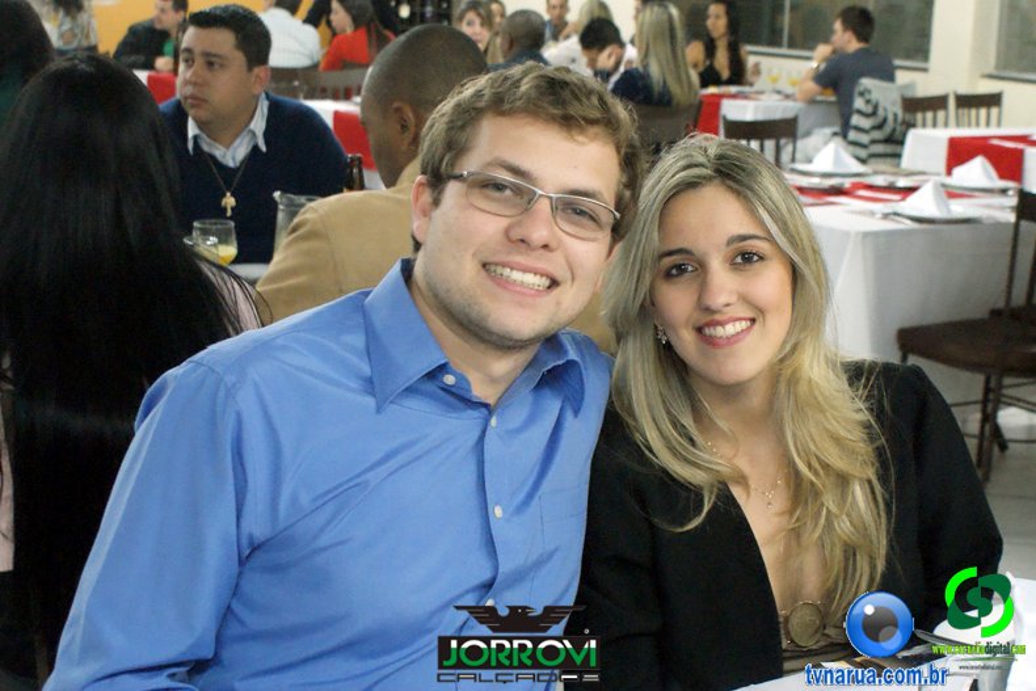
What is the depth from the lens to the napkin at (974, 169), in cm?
399.1
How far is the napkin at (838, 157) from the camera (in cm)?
424.8
